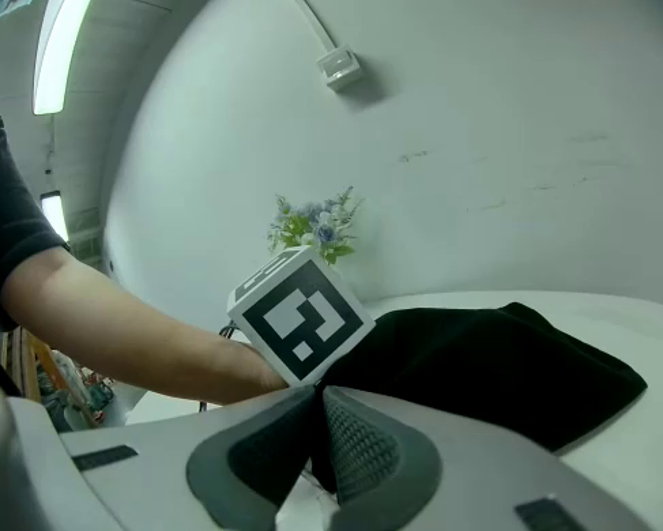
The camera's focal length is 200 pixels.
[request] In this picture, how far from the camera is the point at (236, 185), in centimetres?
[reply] 66.6
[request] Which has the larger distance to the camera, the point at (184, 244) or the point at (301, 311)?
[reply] point at (184, 244)
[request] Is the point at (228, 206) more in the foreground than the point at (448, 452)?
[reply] Nope.
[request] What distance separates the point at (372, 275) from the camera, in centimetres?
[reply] 55.8
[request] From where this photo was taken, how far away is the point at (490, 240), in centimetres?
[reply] 41.0
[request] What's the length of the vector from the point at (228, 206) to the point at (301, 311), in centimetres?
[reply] 74.2
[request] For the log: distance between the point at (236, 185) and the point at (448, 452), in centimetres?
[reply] 79.9
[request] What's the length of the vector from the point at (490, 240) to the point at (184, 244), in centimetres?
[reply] 121.6
